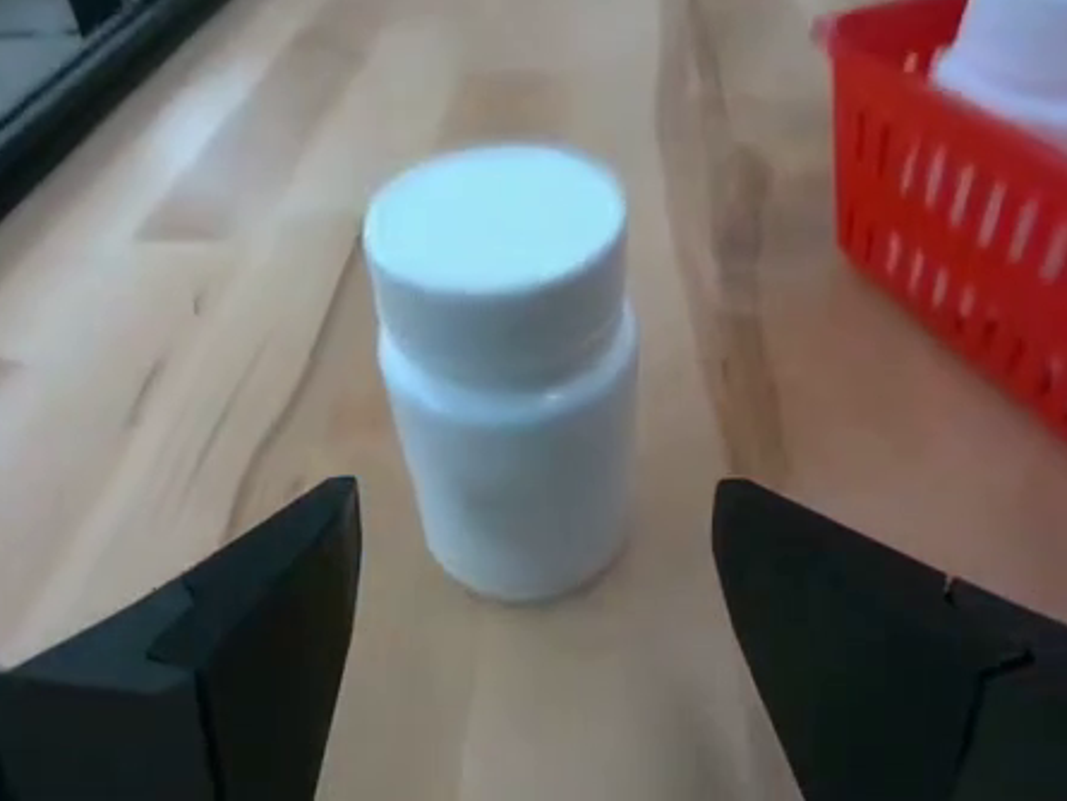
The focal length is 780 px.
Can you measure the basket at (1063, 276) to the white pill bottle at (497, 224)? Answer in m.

About 0.102m, straight-line.

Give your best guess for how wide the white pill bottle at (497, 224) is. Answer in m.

The white pill bottle at (497, 224): about 0.036m.

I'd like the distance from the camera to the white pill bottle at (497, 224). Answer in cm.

The depth is 10.1cm.

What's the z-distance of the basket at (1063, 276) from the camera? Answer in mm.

About 131mm.

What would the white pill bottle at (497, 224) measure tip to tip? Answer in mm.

Around 77mm, longest side.

